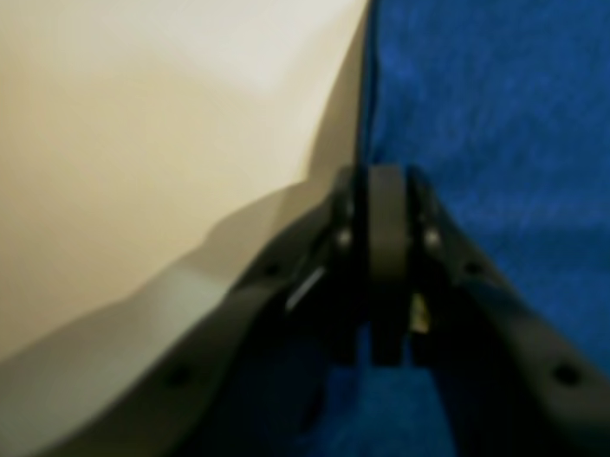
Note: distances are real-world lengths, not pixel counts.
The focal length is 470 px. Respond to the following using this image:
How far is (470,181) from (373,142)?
0.04 meters

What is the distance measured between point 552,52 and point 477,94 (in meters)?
0.04

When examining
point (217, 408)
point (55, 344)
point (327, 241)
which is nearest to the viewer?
point (217, 408)

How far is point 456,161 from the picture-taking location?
154 mm

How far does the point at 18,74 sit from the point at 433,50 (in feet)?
0.39

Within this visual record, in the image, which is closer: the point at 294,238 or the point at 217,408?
the point at 217,408

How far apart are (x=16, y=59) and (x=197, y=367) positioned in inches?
4.29

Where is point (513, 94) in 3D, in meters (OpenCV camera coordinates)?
(0.073, -0.047, 0.156)

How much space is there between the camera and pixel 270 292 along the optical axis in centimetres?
8.0

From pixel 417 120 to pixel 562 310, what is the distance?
89 mm

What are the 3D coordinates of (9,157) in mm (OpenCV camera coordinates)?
(-75, -18, 133)

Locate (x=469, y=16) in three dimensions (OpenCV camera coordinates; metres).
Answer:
(0.056, -0.073, 0.154)

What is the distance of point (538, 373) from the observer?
0.06 m

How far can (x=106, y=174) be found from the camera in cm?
13.6

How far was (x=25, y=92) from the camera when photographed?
0.437 feet

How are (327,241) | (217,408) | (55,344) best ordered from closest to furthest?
(217,408) → (327,241) → (55,344)

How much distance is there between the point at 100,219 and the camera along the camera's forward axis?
136mm

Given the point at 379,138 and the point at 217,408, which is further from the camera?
the point at 379,138

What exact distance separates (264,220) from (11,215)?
6.4 cm

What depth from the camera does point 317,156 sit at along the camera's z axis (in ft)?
0.47

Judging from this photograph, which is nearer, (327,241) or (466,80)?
(327,241)

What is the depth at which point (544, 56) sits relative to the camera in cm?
15.8

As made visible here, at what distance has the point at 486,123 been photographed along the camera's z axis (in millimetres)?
155
